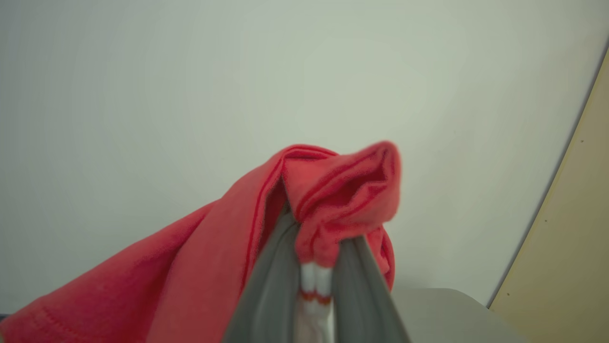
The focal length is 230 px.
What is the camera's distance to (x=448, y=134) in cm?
92.1

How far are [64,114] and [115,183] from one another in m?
0.19

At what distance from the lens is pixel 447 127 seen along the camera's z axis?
0.91 metres

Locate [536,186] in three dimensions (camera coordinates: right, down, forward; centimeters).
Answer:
(125.9, -1.1, 123.8)

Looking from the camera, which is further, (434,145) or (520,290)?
(520,290)

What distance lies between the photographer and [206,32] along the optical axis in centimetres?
58.4

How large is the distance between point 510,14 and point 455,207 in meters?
0.78

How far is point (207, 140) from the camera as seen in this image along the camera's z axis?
2.149 feet

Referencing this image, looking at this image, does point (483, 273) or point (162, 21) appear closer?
point (162, 21)

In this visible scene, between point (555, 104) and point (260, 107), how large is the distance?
4.697 feet

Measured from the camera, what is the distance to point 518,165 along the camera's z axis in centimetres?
112.7

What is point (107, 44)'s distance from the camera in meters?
0.53

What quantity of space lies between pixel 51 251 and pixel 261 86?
2.367ft

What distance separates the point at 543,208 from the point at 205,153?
5.799 feet

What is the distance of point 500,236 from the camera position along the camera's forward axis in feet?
4.12

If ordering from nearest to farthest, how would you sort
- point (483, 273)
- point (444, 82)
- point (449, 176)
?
point (444, 82) → point (449, 176) → point (483, 273)

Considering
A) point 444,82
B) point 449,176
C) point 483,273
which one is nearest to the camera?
point 444,82

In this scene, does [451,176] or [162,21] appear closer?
[162,21]

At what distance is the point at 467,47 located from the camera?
2.740 feet

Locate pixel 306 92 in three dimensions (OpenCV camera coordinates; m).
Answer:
(0.006, -0.286, 0.700)

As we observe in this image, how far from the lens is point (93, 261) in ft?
2.11

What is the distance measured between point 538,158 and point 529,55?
528 mm

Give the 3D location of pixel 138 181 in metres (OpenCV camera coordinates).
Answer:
(-0.447, -0.020, 0.629)
